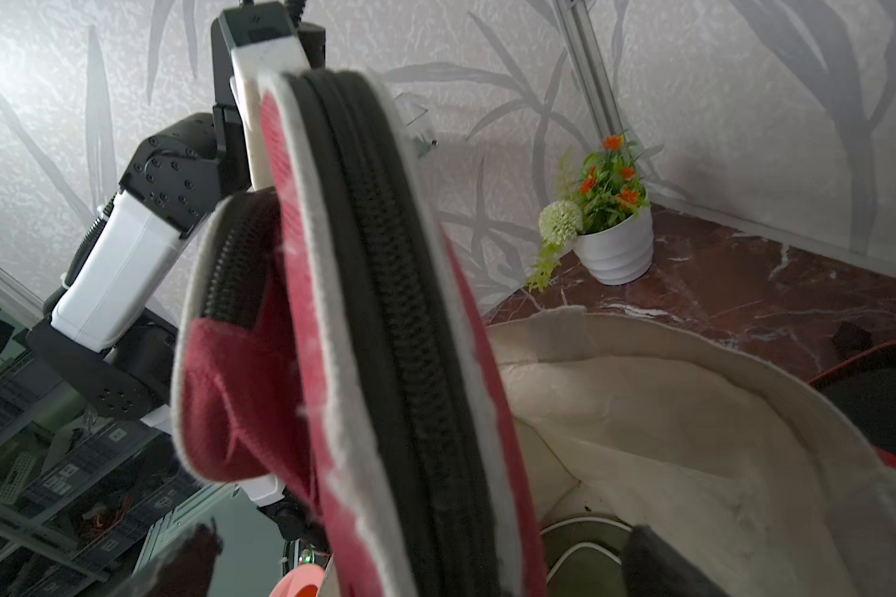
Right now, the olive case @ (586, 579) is 39.7 cm from the gripper tips.
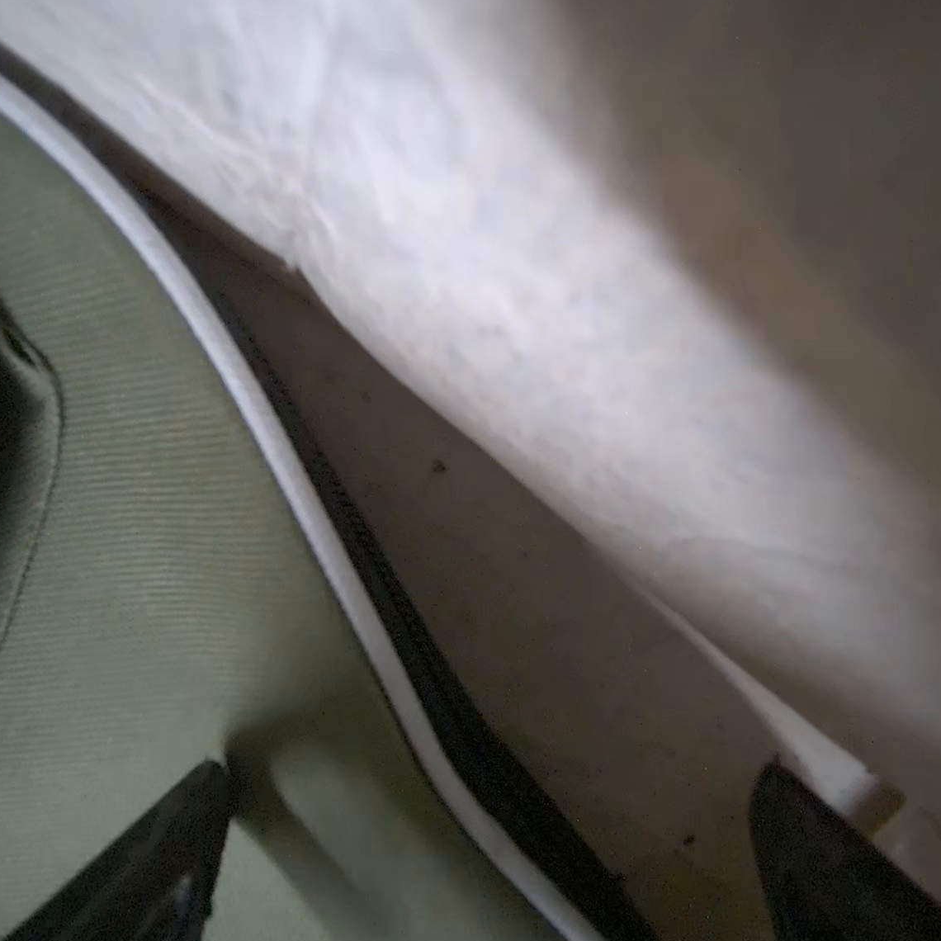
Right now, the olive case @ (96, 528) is 8.0 cm from the gripper tips.
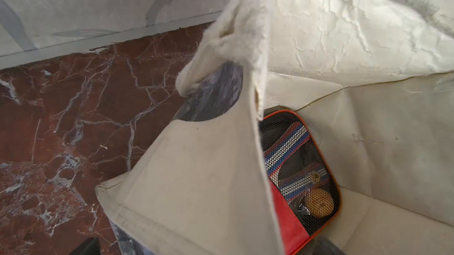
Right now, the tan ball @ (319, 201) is 28.0 cm from the gripper tips.
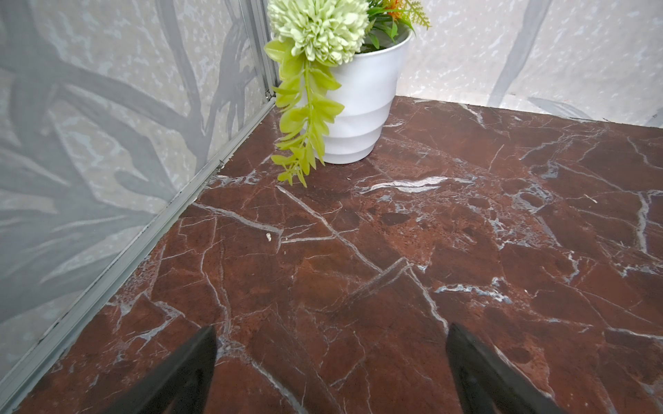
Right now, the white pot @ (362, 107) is 17.9 cm from the gripper tips.
